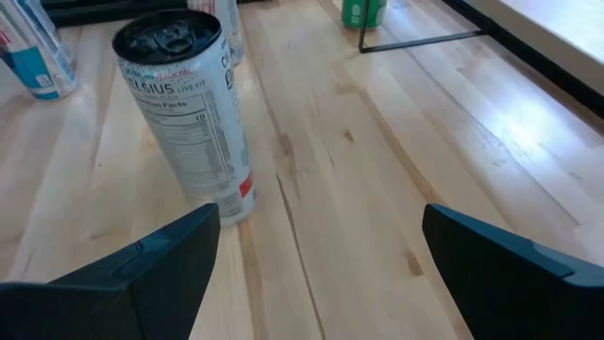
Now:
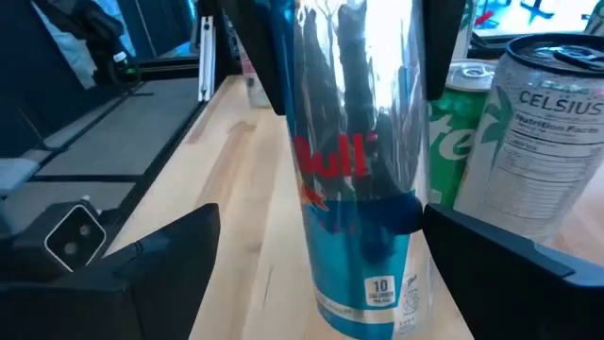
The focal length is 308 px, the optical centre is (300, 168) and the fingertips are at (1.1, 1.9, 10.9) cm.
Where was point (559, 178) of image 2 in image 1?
[193, 141]
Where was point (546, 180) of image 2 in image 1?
[186, 144]
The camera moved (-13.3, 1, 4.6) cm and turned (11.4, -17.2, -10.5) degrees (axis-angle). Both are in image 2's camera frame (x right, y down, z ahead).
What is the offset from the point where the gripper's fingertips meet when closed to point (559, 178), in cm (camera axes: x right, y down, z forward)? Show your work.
In image 1: (193, 141)
Lens distortion: small
Without the rotation = (193, 141) rotated by (-11.4, 17.2, 10.5) degrees = (290, 193)
Parallax in x = 290 − 559 = -269 px
Pixels from centre = 290 − 300 = -10 px
Depth = (focal length × move right − pixels from centre × move ahead) / parallax = (308 × (-13.3) − (-10) × 4.6) / (-269) = (-4096.4 − (-46)) / (-269) = -4050.4 / (-269) = 15.1 cm
Right of the camera = (x − centre x) × depth / focal length = (559 − 300) × 15.1 / 308 = 12.7 cm
Down from the camera = (y − centre y) × depth / focal length = (178 − 168) × 15.1 / 308 = 0.5 cm
Offset = (right, down, depth) − fingertips = (12.7, 0.5, 15.1) − (1.1, 1.9, 10.9) = (11.6, -1.4, 4.2) cm
Would closing now pinch that exact spot? no
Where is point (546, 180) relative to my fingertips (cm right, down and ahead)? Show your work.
In image 1: (186, 144)
Lens distortion: small
Without the rotation = (186, 144) rotated by (-11.4, 17.2, 10.5) degrees = (283, 194)
Parallax in x = 283 − 546 = -263 px
Pixels from centre = 283 − 300 = -17 px
Depth = (focal length × move right − pixels from centre × move ahead) / parallax = (308 × (-13.3) − (-17) × 4.6) / (-263) = (-4096.4 − (-78.2)) / (-263) = -4018.2 / (-263) = 15.3 cm
Right of the camera ≈ 12.4 cm
Down from the camera ≈ 0.6 cm
Offset = (right, down, depth) − fingertips = (12.4, 0.6, 15.3) − (1.1, 1.9, 10.9) = (11.3, -1.3, 4.4) cm
Would closing now pinch that exact spot? no
